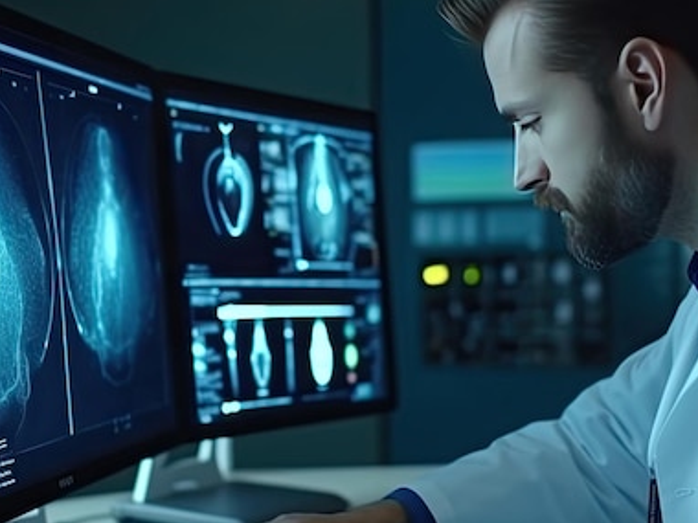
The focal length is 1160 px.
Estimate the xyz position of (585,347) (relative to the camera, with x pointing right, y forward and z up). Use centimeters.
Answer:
(47, 229, -17)

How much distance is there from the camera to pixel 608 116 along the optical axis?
112 centimetres

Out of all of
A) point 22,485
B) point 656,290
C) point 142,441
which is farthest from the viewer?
point 656,290

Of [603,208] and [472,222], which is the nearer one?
[603,208]

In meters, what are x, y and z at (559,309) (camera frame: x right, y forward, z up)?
(0.42, 2.30, -0.10)

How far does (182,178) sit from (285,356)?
0.27 metres

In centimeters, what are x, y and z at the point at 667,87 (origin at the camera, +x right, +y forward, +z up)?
(30, 110, 17)

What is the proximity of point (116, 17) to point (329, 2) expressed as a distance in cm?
43

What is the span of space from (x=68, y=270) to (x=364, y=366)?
0.59m

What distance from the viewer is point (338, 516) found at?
3.68 feet

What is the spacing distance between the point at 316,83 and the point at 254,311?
95 centimetres

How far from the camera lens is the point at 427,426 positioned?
7.62 feet

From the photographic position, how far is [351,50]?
7.64 feet

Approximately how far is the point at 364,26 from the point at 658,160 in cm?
129

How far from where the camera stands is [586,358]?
2.29 metres

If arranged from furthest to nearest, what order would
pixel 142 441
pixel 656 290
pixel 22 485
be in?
pixel 656 290 → pixel 142 441 → pixel 22 485

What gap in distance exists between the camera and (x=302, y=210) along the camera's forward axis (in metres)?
1.56

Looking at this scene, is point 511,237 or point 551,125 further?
point 511,237

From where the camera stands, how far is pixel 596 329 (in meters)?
2.29

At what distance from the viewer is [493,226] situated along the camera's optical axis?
2.33m

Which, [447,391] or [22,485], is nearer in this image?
[22,485]

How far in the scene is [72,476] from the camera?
44.2 inches

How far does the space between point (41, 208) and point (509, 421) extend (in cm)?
139
